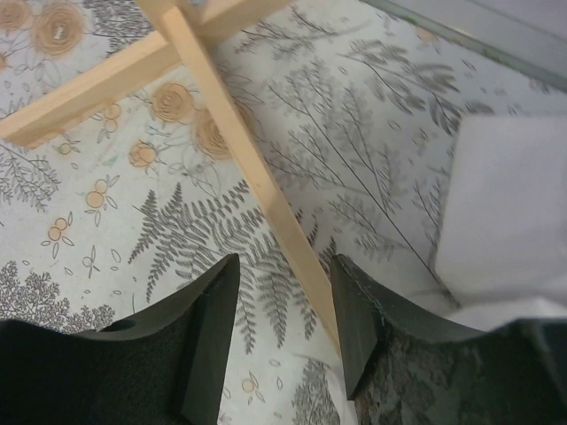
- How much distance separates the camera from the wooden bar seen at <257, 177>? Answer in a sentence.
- Along the camera's viewing axis, the wooden bar seen at <257, 177> is 179 mm out.
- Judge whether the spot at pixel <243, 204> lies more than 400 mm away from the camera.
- nope
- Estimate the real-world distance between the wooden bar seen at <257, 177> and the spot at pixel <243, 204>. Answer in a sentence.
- The distance from the wooden bar seen at <257, 177> to the spot at pixel <243, 204> is 41 mm.
